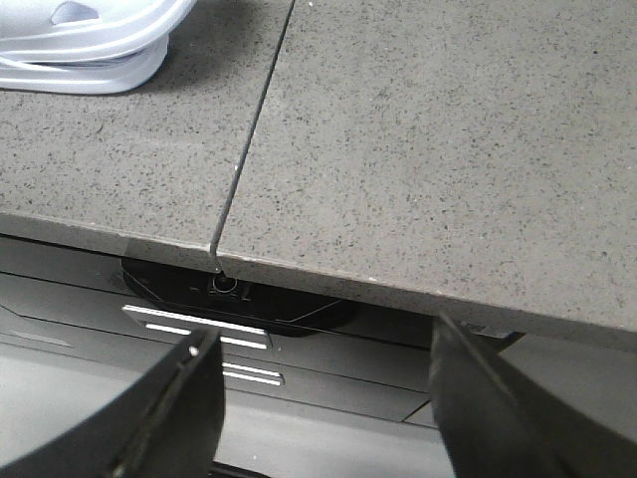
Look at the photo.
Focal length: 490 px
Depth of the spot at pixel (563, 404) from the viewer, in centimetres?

7.9 cm.

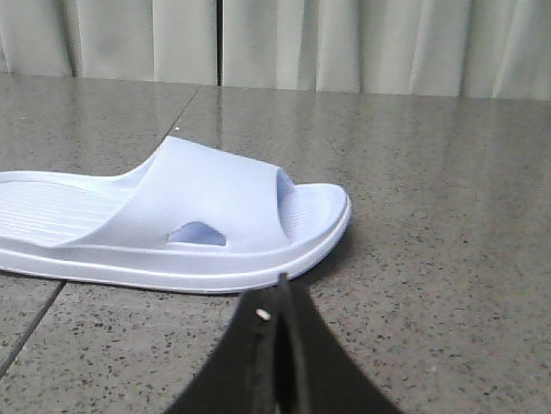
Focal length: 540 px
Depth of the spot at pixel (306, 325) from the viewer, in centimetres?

9.5 cm.

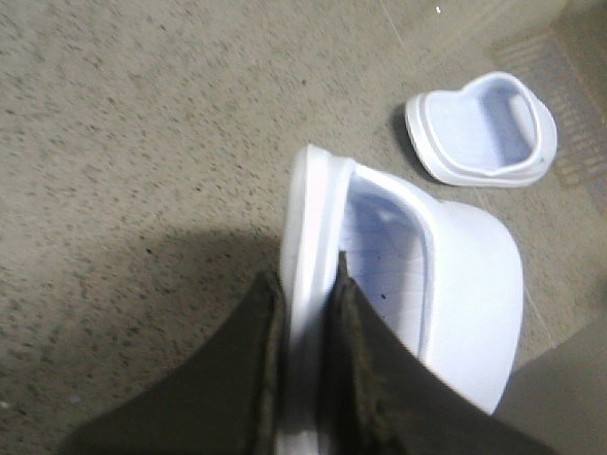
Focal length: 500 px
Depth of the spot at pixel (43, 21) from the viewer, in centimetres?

25.9 cm.

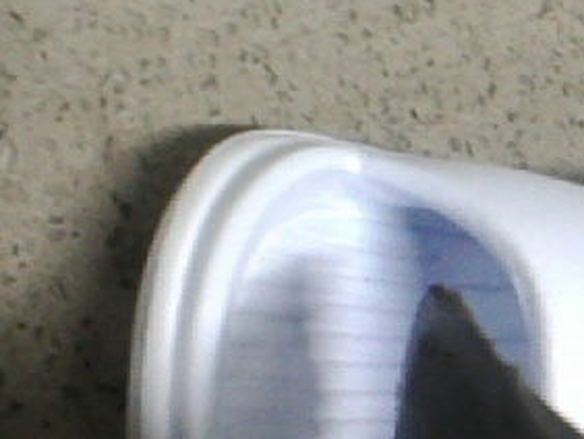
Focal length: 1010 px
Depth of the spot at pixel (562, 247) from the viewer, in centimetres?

13.9 cm.

